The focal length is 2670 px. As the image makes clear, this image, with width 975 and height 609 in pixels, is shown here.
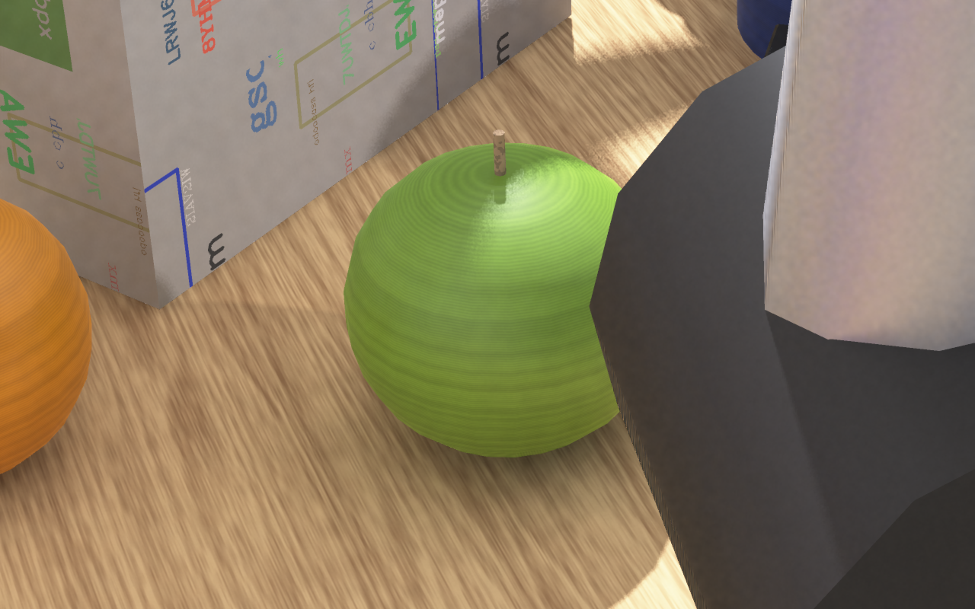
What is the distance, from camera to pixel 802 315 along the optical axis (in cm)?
35.4

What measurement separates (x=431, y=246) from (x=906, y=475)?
253 mm

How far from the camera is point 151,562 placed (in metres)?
0.58

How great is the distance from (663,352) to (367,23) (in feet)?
1.05

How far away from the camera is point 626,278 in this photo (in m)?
0.40

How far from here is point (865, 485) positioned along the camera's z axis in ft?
1.08

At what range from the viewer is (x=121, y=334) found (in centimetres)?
64.9

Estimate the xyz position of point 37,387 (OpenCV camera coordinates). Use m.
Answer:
(-0.097, 0.018, 0.576)

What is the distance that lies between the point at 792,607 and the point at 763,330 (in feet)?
0.15

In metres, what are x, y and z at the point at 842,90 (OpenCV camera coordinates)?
(0.044, -0.027, 0.334)

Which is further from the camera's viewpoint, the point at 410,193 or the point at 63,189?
the point at 63,189

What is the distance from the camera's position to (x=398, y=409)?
584 mm

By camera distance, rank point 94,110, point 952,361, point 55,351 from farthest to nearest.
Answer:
point 94,110 → point 55,351 → point 952,361

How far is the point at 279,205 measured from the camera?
0.68 m

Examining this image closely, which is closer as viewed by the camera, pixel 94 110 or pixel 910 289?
pixel 910 289

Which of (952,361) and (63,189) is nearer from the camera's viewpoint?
(952,361)

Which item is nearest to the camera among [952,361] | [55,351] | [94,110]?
[952,361]

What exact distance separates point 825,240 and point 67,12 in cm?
31.6

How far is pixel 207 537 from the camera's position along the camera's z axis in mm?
584

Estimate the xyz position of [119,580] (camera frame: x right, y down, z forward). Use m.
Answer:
(-0.079, 0.059, 0.573)

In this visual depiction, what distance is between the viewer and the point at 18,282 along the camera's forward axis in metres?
0.57

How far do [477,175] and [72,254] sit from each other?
13.6cm

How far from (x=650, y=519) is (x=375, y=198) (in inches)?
5.90
